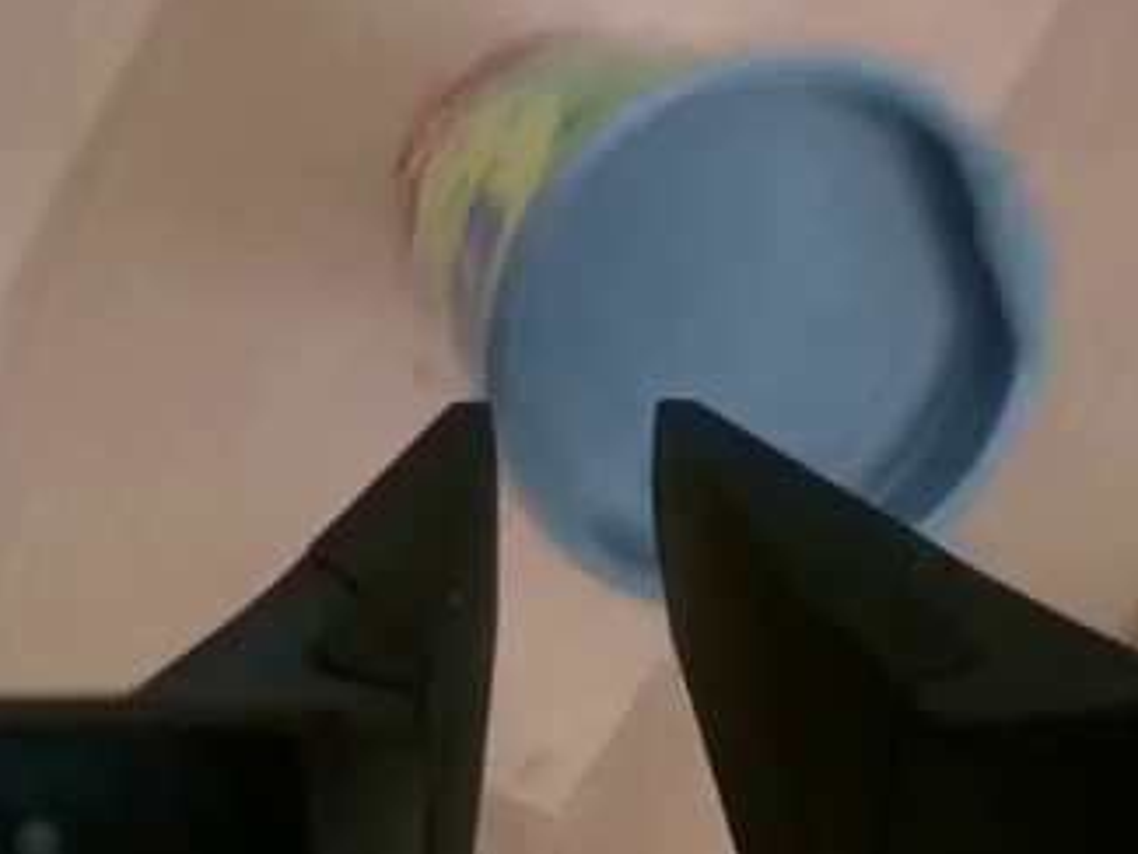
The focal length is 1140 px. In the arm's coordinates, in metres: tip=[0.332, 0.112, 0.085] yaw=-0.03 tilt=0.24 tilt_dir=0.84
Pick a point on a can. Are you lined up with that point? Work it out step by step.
Can: at (723, 229)
Where the gripper would land: (534, 411)
Error right in the picture ≈ 0.024 m
Error up in the picture ≈ 0.020 m
Picture right, in the arm's axes = (cos(yaw), sin(yaw)) = (cos(-0.03), sin(-0.03)) = (1.000, -0.030)
Picture up, in the arm's axes = (-sin(yaw), cos(yaw)) = (0.030, 1.000)
Move = error right * picture right + error up * picture up = 0.024 * (1.000, -0.030) + 0.020 * (0.030, 1.000) = (0.025, 0.019) m
Goal = tip + move = (0.332, 0.112) + (0.025, 0.019) = (0.357, 0.131) m
Length of the move = sqrt(0.025^2 + 0.019^2) = 0.031 m
Lined up (within 0.02 m)? 0.031 >= 0.02, so no
